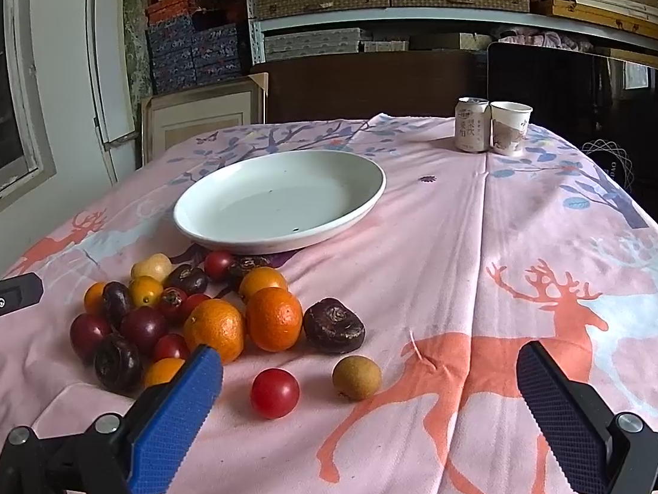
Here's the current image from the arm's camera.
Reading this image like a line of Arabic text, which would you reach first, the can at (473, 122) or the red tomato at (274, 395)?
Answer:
the can
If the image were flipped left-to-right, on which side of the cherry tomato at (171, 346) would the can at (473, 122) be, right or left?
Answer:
left
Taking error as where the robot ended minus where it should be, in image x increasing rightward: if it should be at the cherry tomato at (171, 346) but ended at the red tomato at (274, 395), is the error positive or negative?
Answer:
positive
